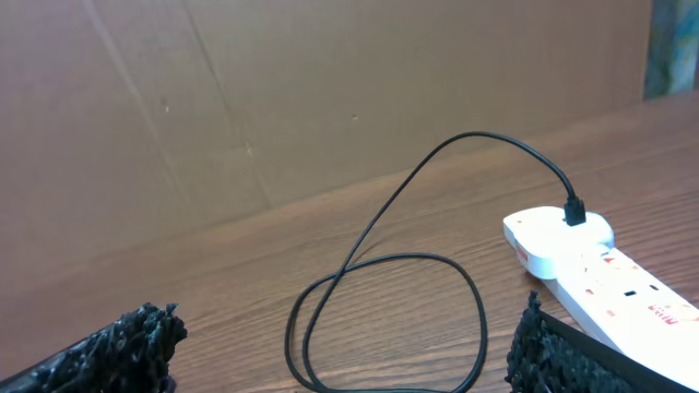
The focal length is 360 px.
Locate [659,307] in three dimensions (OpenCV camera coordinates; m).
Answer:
(0.215, 0.077, 0.241)

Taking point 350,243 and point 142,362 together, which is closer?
point 142,362

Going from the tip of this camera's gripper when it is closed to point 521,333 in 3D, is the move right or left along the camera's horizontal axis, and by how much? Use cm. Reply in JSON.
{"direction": "right", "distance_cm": 4.7}

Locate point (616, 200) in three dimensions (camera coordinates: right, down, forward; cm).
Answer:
(30.1, 0.6, 39.0)

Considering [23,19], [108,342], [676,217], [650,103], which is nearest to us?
[108,342]

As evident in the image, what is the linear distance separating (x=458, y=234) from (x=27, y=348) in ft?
1.937

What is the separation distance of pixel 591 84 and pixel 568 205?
420 millimetres

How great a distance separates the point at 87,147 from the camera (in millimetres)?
607

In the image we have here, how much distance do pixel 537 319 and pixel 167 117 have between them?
0.631 meters

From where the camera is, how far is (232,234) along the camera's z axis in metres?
0.610

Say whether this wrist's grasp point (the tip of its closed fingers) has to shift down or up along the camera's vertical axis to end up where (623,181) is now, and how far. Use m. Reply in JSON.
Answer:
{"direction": "up", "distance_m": 0.051}

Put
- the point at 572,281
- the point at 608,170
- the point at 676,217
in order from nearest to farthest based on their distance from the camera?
the point at 572,281 < the point at 676,217 < the point at 608,170

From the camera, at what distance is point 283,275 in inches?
17.87

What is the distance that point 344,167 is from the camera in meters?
0.630

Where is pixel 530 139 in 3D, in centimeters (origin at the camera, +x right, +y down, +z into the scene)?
(30.9, -9.4, 59.2)

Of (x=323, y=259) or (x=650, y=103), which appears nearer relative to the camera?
(x=323, y=259)

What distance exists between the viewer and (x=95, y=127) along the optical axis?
1.945 feet

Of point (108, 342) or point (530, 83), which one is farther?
point (530, 83)

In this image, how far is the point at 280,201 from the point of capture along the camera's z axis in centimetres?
65.5

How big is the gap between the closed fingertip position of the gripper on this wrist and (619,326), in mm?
241

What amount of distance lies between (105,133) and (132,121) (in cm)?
5.5

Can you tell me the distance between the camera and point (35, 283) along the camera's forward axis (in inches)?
26.43

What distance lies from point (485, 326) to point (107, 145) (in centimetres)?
64.3

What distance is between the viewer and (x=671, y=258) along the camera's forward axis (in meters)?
0.304

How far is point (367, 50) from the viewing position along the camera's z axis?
1.811 feet

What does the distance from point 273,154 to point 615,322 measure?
515 mm

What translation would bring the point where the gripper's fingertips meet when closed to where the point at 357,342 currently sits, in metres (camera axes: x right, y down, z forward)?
(0.011, 0.100, 0.230)
